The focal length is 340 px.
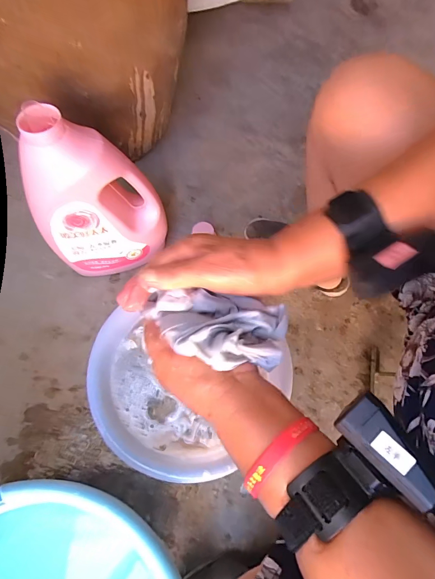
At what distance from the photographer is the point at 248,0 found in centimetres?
106.8

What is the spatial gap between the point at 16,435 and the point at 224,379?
53.1 cm

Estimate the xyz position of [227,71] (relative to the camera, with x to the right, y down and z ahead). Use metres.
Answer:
(0.029, -0.651, 1.027)

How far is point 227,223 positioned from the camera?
0.801 m

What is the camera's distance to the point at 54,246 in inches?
25.40

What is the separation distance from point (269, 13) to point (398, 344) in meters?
1.115

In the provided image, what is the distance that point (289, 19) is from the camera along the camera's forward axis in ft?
3.792

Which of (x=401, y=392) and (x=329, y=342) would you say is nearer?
(x=401, y=392)

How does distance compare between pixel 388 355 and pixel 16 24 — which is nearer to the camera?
pixel 16 24

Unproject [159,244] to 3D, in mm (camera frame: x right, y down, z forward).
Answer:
(-120, -92, 710)

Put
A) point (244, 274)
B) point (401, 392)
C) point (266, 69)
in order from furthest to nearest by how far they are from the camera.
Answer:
point (266, 69) → point (401, 392) → point (244, 274)

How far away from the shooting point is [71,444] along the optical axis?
61.0 cm

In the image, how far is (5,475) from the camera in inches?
22.91

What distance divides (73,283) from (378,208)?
63.2 centimetres

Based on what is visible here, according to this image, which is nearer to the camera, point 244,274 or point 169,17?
point 244,274

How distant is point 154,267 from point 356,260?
0.166m

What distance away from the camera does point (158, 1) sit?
0.568 m

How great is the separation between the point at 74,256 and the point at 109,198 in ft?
0.510

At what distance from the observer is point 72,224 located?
0.574 meters

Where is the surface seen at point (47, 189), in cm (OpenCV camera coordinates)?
(-26.4, -15.5, 53.3)

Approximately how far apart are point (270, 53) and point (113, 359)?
3.350ft

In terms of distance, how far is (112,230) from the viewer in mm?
617

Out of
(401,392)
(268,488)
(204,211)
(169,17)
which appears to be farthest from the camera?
(204,211)
